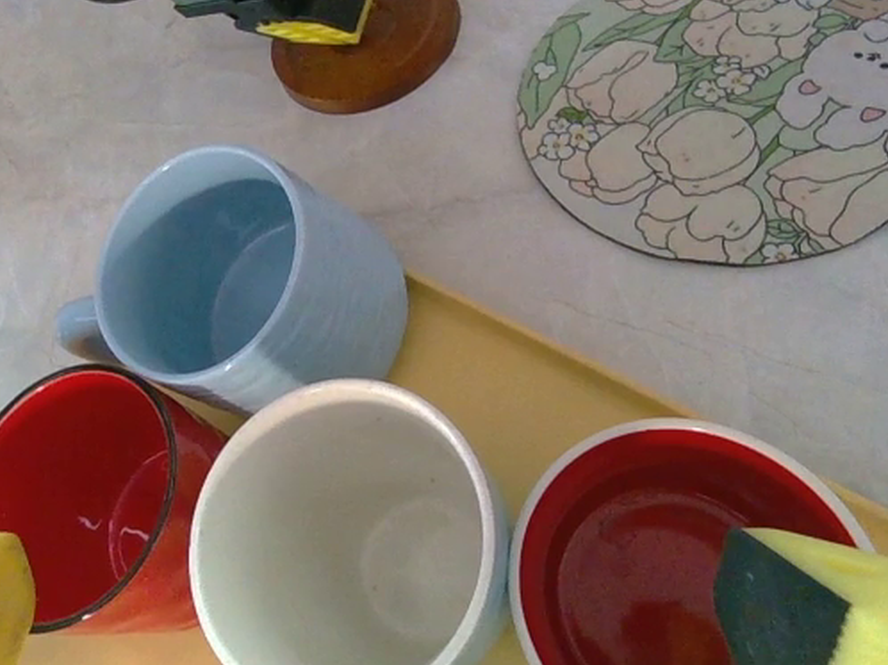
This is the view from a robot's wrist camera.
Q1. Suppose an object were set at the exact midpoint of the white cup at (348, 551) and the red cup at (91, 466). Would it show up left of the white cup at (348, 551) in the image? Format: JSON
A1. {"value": "yes"}

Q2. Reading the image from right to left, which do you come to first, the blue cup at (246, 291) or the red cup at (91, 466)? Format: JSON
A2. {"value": "the blue cup"}

